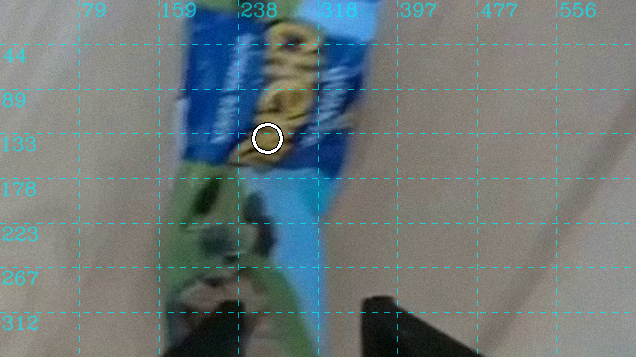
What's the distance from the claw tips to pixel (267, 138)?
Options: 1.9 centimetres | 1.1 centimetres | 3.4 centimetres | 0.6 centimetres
3.4 centimetres

